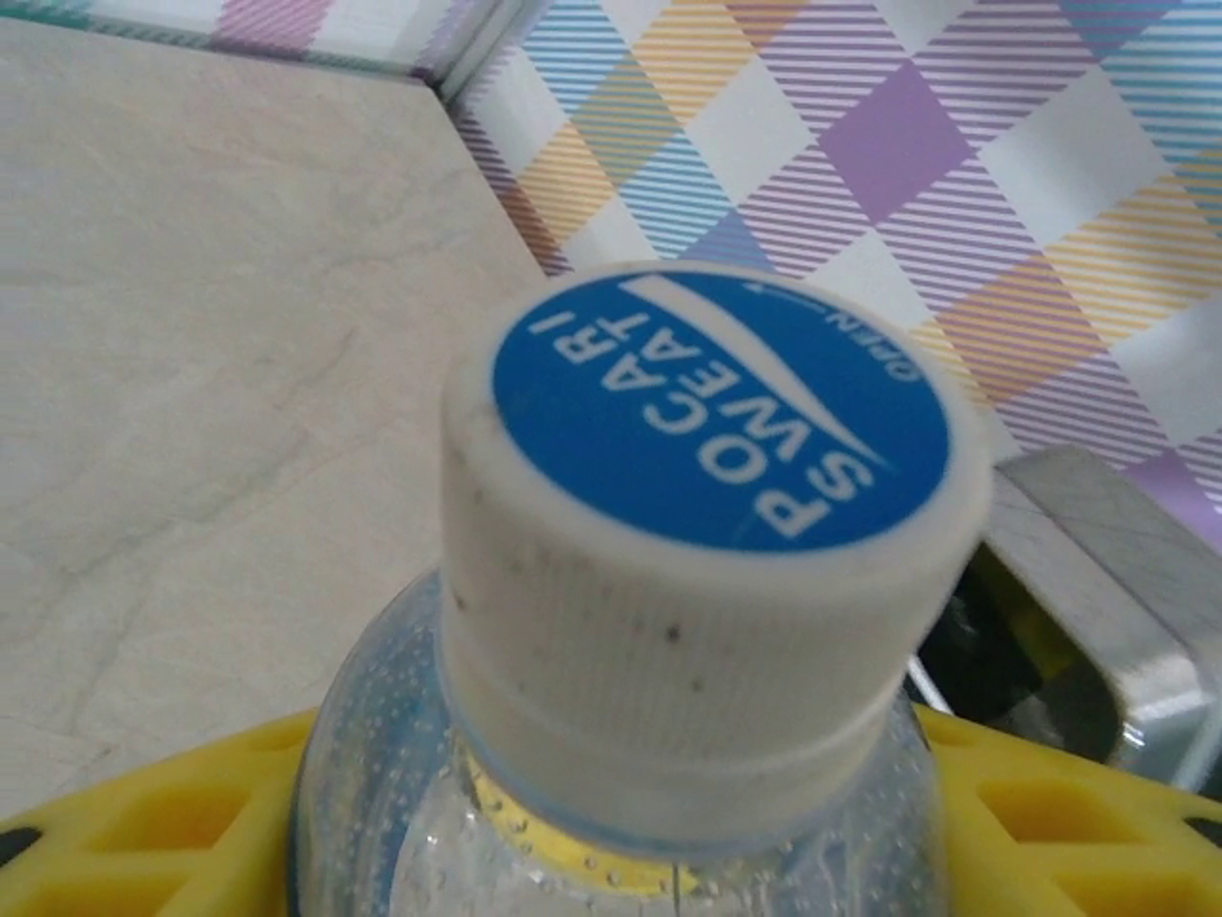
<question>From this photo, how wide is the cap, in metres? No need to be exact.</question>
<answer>0.04</answer>
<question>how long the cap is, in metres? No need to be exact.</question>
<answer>0.05</answer>
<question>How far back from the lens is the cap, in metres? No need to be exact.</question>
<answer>0.06</answer>
